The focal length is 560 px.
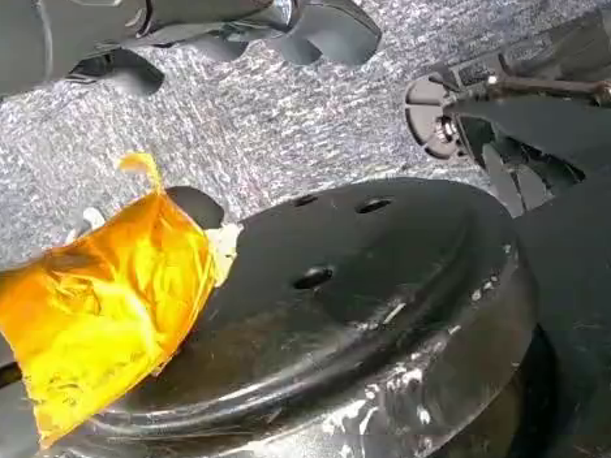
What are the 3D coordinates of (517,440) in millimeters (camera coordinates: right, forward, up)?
(36, 102, -36)

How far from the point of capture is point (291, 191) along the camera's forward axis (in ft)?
2.19

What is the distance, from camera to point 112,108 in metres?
0.72

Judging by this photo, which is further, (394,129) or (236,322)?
(394,129)

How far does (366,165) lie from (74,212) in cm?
48.6

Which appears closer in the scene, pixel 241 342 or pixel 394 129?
pixel 241 342

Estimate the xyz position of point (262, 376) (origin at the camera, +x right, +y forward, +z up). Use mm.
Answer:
(-7, 86, -23)

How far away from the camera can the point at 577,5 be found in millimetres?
476

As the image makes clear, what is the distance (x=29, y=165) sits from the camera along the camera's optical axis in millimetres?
837

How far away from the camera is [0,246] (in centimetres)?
96.5

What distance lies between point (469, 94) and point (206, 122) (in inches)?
12.20

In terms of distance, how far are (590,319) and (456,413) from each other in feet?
0.19

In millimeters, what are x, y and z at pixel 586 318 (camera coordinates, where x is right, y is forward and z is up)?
(61, 130, -19)

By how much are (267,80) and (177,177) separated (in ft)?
0.65

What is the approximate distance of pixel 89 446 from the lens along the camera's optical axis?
9.4 cm

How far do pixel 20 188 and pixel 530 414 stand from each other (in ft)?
3.04

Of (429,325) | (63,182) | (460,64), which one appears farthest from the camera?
(63,182)

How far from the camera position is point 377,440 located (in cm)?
8.4

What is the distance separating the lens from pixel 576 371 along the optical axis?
11.6cm

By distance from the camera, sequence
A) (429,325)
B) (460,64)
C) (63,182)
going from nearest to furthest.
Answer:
(429,325)
(460,64)
(63,182)

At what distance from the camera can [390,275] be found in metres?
0.10

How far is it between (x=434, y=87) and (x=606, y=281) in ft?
1.39

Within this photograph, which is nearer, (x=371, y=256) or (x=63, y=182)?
(x=371, y=256)
